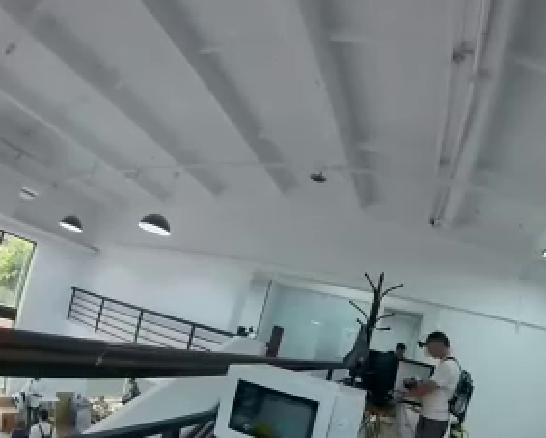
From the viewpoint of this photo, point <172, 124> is 4599mm away.
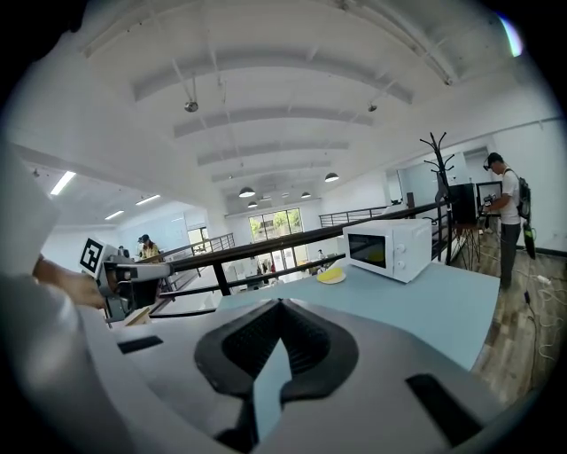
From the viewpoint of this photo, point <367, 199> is 4689mm away.
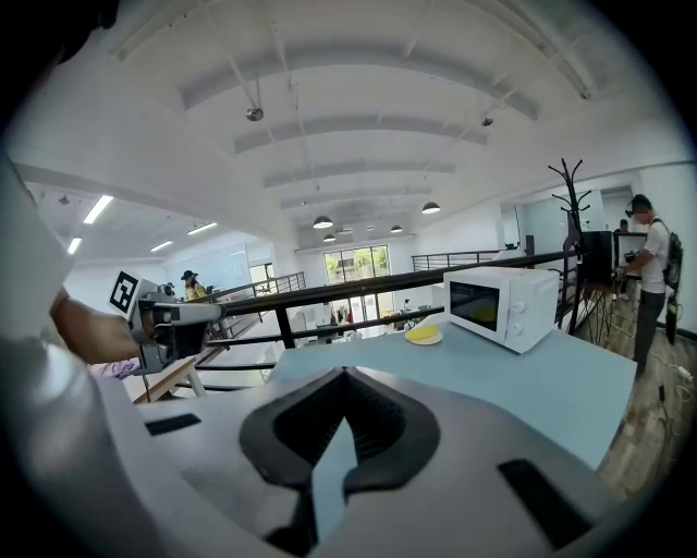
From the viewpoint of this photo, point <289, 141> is 2468mm away.
